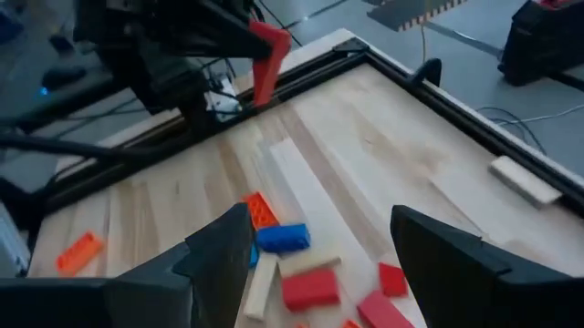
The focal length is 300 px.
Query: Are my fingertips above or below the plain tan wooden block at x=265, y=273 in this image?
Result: In the image, the fingertips are above the plain tan wooden block at x=265, y=273.
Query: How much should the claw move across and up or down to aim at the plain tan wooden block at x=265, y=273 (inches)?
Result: 2.0 in to the left and 7.9 in down should do it.
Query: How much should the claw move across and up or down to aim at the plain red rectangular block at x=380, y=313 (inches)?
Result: 2.8 in to the right and 7.3 in down should do it.
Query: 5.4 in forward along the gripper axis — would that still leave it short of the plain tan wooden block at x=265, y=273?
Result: Yep
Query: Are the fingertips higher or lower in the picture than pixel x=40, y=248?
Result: The fingertips are higher in the picture.
